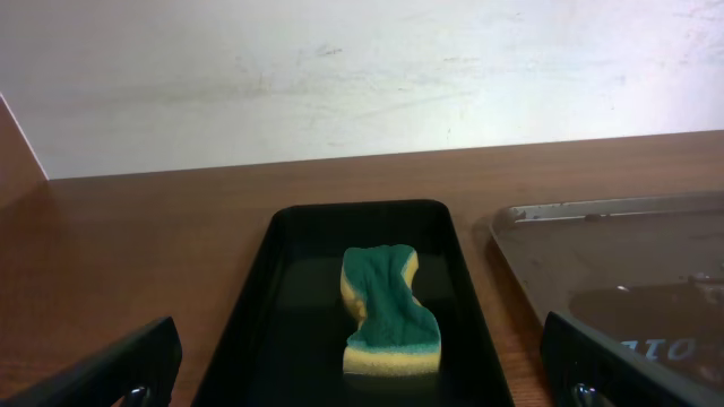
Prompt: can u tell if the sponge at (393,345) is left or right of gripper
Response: Right, judging by the image.

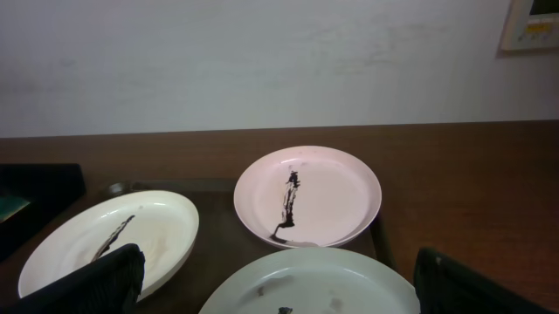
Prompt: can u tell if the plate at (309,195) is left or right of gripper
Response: Right, judging by the image.

